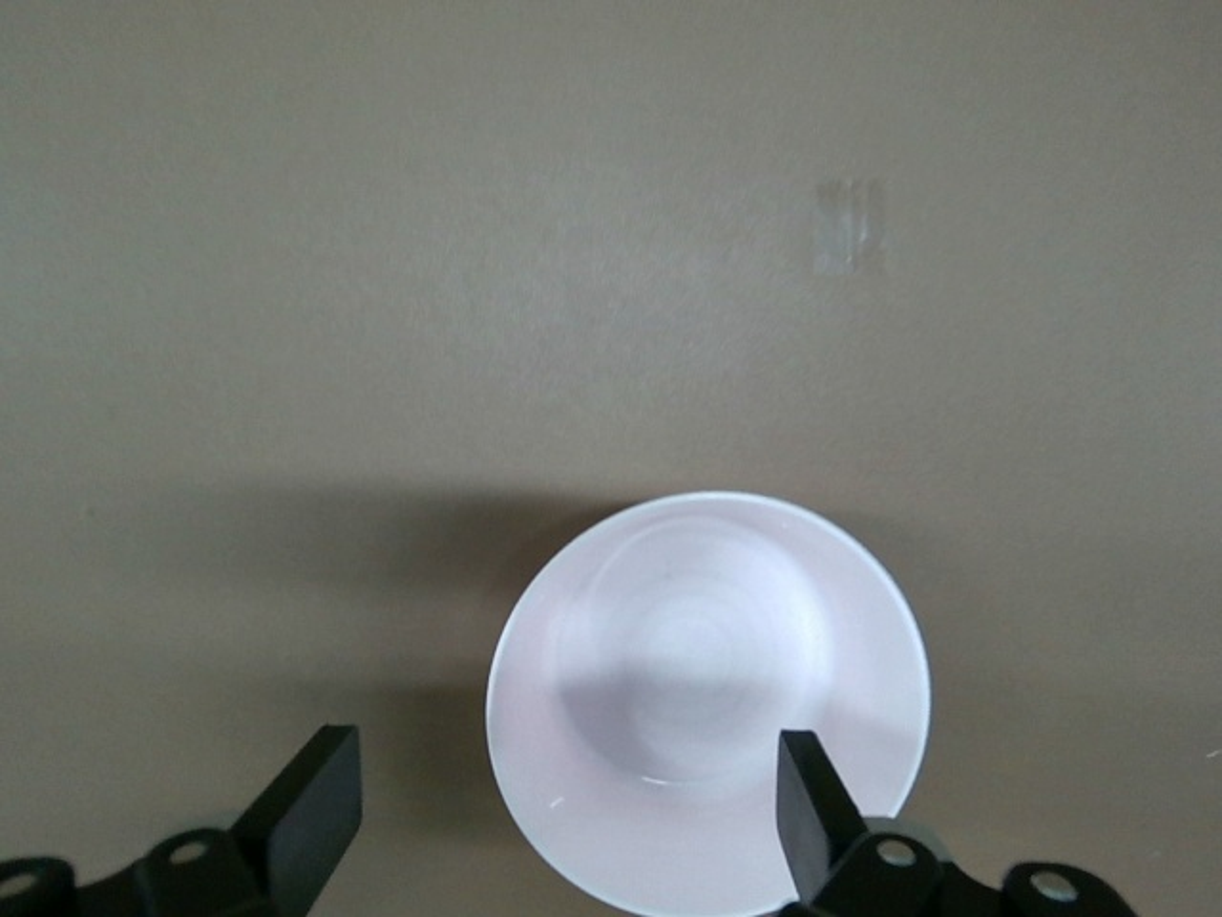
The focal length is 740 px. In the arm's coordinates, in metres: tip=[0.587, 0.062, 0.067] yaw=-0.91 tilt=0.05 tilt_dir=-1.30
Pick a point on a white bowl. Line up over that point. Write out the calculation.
White bowl: at (701, 625)
Where the gripper would land: (574, 638)
Offset right in the picture ≈ 0.041 m
Offset up in the picture ≈ 0.002 m
Picture right, in the arm's axes = (cos(yaw), sin(yaw)) = (cos(-0.91), sin(-0.91)) = (0.614, -0.790)
Picture up, in the arm's axes = (-sin(yaw), cos(yaw)) = (0.790, 0.614)
Move = offset right × picture right + offset up × picture up = 0.041 × (0.614, -0.790) + 0.002 × (0.790, 0.614) = (0.027, -0.031) m
New position = tip + move = (0.587, 0.062) + (0.027, -0.031) = (0.614, 0.031) m
Length of the move = √(0.027² + (-0.031)²) = 0.041 m
Lined up before the move (within 0.02 m)? 0.041 ≥ 0.02, so no
